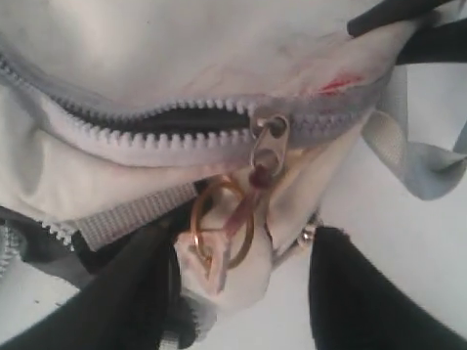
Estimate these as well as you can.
If the gripper were to line up with the bag at [14, 125], would it shift left or right? Return JSON. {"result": "left"}
How far forward must the end effector still travel before its fingertips come level with the bag at [14, 125] in millimetres? Return JSON. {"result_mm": 40}
